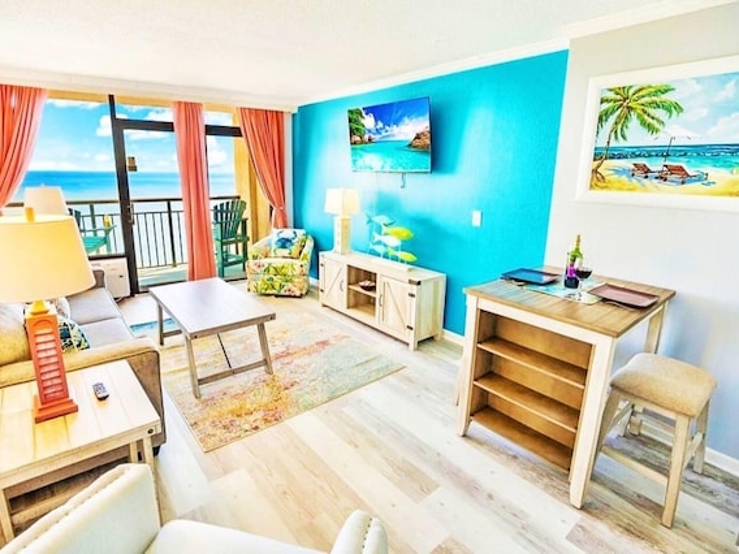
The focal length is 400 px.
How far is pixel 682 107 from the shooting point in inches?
83.8

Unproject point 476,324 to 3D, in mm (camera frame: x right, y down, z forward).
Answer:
(579, 257, 2192)

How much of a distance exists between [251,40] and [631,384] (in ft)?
9.89

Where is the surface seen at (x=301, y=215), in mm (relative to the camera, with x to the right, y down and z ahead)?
(-965, -867, 5609)

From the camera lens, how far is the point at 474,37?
2617 mm

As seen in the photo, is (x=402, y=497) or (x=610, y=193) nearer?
(x=402, y=497)

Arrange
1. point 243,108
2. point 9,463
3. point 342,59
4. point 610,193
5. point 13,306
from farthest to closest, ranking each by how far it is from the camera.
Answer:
1. point 243,108
2. point 342,59
3. point 610,193
4. point 13,306
5. point 9,463

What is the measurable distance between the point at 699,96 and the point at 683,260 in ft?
2.74

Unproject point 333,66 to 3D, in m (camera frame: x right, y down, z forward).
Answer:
(-0.31, -1.79, 3.40)

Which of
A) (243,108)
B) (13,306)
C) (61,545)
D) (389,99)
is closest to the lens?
(61,545)

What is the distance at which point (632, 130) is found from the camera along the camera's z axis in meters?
2.32

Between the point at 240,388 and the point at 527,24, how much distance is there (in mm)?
2955

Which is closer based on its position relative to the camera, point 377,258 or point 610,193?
point 610,193

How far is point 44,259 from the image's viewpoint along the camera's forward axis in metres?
1.31

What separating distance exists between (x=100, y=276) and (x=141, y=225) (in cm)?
211

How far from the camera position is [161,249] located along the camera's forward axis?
5.79 meters

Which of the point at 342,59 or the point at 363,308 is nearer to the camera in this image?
the point at 342,59

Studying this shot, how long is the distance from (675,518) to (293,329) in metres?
2.97

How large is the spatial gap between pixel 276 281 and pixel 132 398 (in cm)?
324

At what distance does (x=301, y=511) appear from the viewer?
72.4 inches

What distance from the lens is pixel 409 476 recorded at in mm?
2069

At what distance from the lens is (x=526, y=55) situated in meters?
2.83

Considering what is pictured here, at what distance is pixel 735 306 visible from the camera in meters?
2.08
